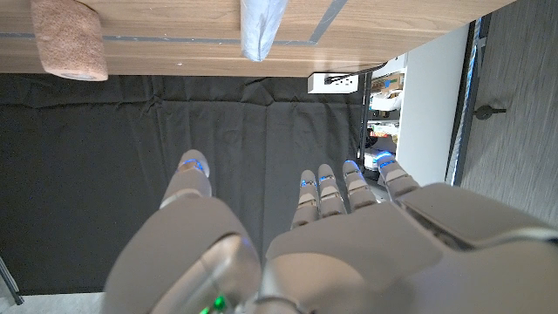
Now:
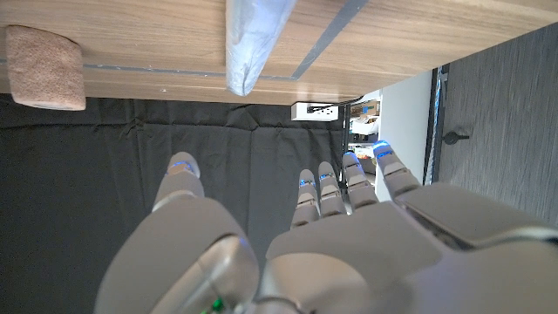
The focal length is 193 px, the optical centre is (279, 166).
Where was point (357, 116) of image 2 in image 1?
[378, 91]
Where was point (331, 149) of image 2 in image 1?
[350, 124]
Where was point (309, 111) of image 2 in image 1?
[326, 82]
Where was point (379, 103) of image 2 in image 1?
[403, 75]
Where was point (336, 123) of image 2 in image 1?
[355, 96]
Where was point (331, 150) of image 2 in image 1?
[350, 125]
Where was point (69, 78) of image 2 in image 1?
[90, 46]
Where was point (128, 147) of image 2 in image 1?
[149, 125]
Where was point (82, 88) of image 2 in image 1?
[103, 57]
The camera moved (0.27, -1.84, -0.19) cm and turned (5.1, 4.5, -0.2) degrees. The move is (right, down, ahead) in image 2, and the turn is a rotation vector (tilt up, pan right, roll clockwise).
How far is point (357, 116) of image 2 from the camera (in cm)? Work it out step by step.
Match in image 1: (378, 91)
Lens distortion: small
Without the rotation = (378, 91) rotated by (-5.1, -4.5, 0.2) degrees = (357, 113)
Shift in y = 113 - 116 = -3 px, too small to triangulate
Estimated depth ≈ 175.1 cm
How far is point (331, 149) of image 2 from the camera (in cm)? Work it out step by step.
Match in image 1: (350, 124)
Lens distortion: small
Without the rotation = (350, 124) rotated by (-5.1, -4.5, 0.2) degrees = (332, 143)
Shift in y = 143 - 149 = -6 px, too small to triangulate
Estimated depth ≈ 78.7 cm
